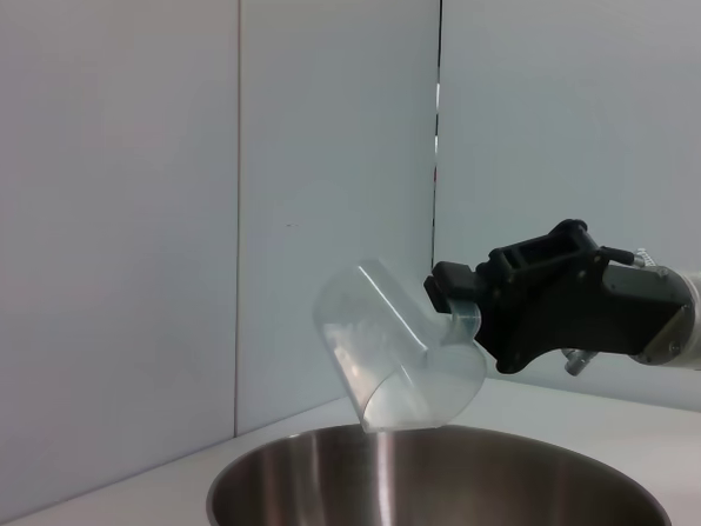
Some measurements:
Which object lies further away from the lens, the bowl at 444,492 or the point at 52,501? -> Farther: the point at 52,501
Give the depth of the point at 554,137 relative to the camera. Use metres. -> Close to 0.911m.
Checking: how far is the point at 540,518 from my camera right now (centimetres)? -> Roughly 42.3cm from the viewpoint.
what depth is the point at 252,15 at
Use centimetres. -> The camera is 68.5cm from the point at 252,15.
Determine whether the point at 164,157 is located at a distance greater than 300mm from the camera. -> Yes.
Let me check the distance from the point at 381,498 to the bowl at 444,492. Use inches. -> 1.6in or so.
